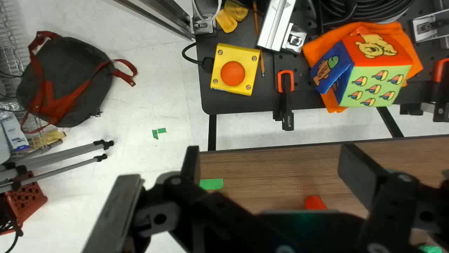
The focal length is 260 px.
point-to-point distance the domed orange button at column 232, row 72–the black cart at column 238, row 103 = 116 mm
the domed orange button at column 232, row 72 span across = 39 mm
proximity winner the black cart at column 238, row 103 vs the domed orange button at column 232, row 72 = the domed orange button
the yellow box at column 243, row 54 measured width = 72 mm
